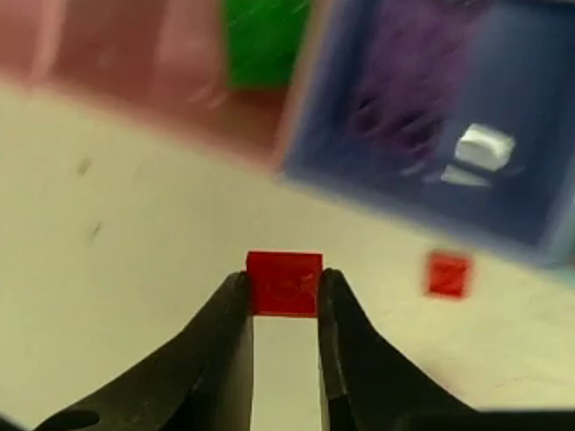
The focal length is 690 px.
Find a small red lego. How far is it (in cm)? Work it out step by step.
Position in the image: (284, 278)
Edge pixels: (282, 315), (285, 252)
Size in pixels = √((285 − 282)² + (315 − 252)²) = 63 px
True size ≈ 1.3 cm
Distance = focal length × true size ÷ size in pixels = 690 × 1.3 ÷ 63 = 14.2 cm
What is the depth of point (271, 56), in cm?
23.0
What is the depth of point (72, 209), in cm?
28.6
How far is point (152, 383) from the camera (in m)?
0.087
